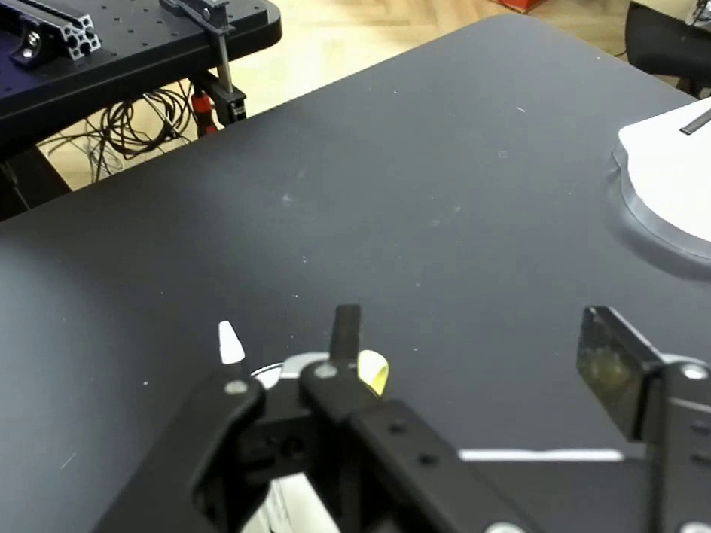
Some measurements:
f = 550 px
Checking: how far is pixel [285, 117] from my camera right now? Write numbers in words.
fifty-five centimetres
Checking: how far is pixel [358, 263] from my camera right now? Write numbers in words.
forty-four centimetres
Checking: how far is pixel [193, 147] from my camera right now? Write numbers in words.
fifty-two centimetres
Checking: how far is pixel [611, 134] from my camera right now? Write numbers in words.
fifty-five centimetres
Checking: how far is pixel [279, 136] from my camera right now? Write numbers in words.
fifty-three centimetres
Checking: how far is pixel [287, 332] from my camera right now? Write numbers in words.
thirty-nine centimetres
